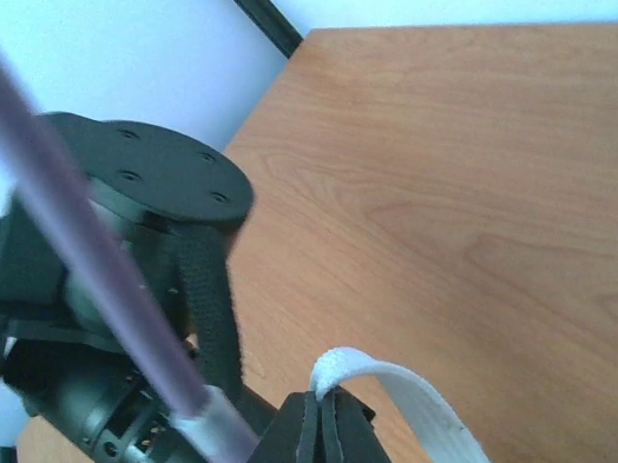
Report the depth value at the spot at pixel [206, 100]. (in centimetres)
67.0 cm

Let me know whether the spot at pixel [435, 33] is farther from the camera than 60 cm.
no

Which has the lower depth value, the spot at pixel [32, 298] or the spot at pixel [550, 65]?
the spot at pixel [32, 298]

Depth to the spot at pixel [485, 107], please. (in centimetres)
37.9 cm

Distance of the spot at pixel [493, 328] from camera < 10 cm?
no

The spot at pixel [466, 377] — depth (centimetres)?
28.0 cm

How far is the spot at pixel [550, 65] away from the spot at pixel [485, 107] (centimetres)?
5.5 cm

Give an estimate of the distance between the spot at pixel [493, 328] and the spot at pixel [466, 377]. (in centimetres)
3.5 cm

